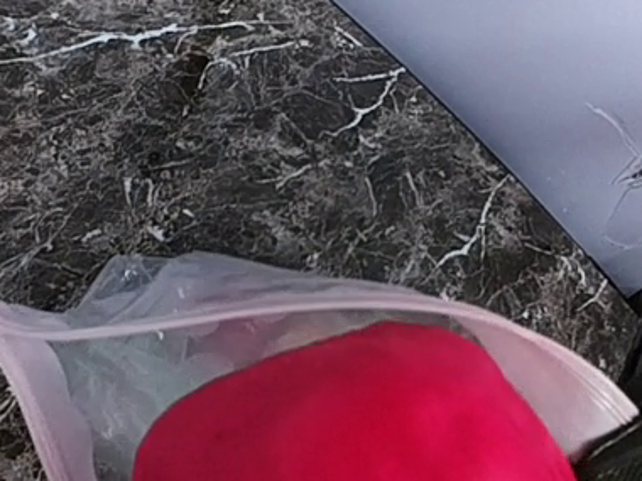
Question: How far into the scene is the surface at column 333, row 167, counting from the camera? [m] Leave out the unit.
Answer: 0.51

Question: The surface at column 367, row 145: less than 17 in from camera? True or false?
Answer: false

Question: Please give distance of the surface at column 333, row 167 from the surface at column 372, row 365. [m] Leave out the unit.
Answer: 0.44

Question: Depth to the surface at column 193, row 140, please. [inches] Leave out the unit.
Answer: 18

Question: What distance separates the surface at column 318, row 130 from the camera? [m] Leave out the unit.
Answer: 0.53

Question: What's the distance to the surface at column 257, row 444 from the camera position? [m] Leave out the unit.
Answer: 0.07

